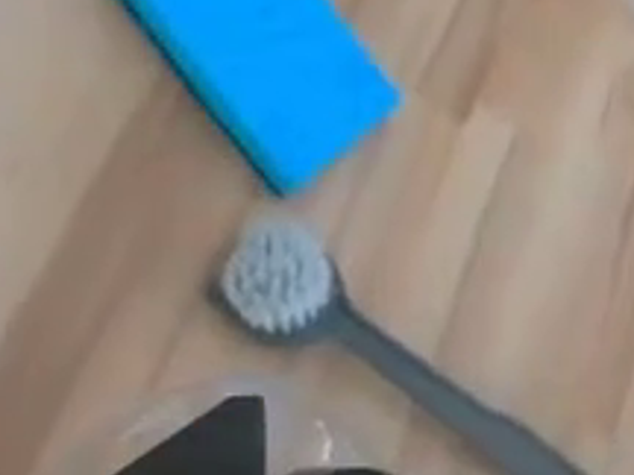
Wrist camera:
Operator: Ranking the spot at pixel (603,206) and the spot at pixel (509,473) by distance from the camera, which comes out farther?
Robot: The spot at pixel (603,206)
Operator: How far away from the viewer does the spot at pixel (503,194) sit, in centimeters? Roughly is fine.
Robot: Roughly 40cm
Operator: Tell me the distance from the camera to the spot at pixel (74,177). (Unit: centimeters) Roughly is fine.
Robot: Roughly 33cm
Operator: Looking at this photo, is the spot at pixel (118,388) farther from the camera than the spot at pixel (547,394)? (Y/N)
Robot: N
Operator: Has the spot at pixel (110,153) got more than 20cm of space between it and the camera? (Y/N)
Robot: Y
